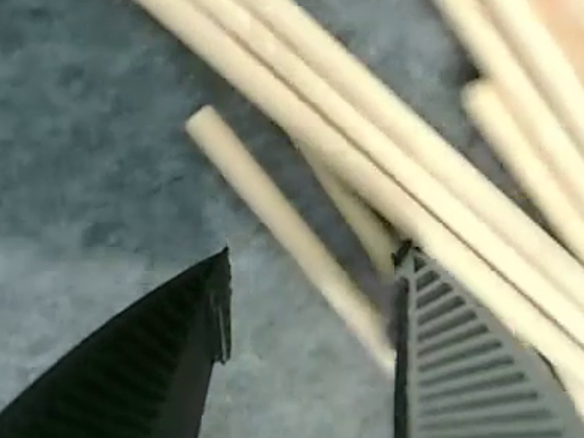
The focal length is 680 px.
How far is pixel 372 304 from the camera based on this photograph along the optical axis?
13.1 centimetres

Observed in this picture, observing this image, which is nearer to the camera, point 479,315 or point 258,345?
point 479,315

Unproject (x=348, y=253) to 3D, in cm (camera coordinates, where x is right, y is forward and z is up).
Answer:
(1.0, 12.7, -0.6)

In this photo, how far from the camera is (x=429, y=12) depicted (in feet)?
0.36

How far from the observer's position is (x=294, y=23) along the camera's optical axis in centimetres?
10.6

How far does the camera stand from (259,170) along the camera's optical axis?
11.9 cm

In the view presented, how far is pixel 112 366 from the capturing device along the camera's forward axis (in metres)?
0.10

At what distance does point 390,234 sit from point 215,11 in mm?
50

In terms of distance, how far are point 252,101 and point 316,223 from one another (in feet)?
0.08

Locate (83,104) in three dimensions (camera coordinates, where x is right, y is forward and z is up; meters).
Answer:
(-0.036, 0.114, 0.020)

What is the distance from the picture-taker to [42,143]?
0.380 ft

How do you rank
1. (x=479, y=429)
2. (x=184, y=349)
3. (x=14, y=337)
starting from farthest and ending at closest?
(x=14, y=337) → (x=184, y=349) → (x=479, y=429)

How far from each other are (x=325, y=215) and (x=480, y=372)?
1.56 inches

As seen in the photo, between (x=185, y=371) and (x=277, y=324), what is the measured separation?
0.03 m

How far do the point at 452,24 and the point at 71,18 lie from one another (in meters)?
0.06

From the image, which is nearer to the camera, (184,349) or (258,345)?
(184,349)

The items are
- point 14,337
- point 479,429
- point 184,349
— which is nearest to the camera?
point 479,429

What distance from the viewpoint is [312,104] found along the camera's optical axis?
0.11 meters

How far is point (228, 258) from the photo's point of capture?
12.6cm

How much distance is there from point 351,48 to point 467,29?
0.02 metres

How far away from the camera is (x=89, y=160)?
0.385 feet

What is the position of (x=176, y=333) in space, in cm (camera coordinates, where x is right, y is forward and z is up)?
(-1.9, 11.0, -1.8)

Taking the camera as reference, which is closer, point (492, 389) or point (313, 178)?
point (492, 389)
